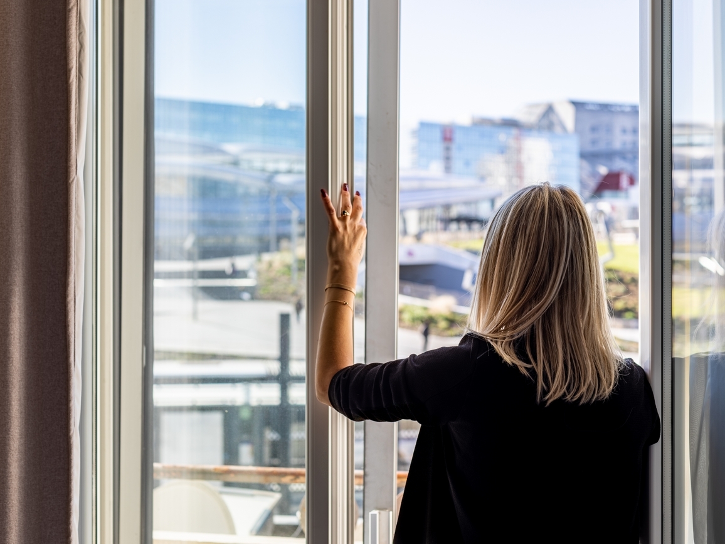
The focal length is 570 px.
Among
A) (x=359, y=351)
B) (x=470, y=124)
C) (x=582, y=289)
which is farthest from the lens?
(x=470, y=124)

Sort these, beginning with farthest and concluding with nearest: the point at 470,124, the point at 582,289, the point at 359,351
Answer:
the point at 470,124, the point at 359,351, the point at 582,289

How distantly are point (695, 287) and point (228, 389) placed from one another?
0.94m

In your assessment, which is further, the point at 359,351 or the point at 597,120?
the point at 597,120

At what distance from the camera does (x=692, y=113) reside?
3.27 feet

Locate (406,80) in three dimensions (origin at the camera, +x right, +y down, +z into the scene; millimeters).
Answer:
(96, -422, 1257)

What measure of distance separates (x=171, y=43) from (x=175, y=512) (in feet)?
3.32

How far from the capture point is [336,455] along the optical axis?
1.16 meters

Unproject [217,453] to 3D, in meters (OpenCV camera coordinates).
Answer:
(-0.31, 0.39, 1.24)

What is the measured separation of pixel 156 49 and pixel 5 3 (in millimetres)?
276

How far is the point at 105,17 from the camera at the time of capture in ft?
4.05

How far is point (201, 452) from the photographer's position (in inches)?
49.2

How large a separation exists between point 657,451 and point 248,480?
82cm

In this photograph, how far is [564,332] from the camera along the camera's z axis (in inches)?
37.0

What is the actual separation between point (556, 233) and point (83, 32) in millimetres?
957

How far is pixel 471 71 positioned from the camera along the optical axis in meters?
1.83

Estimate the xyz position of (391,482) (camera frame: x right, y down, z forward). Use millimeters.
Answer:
(59, 420, 1139)

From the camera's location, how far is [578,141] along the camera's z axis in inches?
90.0

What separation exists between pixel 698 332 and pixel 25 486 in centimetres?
127

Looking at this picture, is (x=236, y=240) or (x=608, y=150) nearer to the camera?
(x=236, y=240)

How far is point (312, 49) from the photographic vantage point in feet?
3.78

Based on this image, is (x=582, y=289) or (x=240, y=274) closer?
(x=582, y=289)

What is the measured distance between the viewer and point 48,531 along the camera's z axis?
3.63 feet
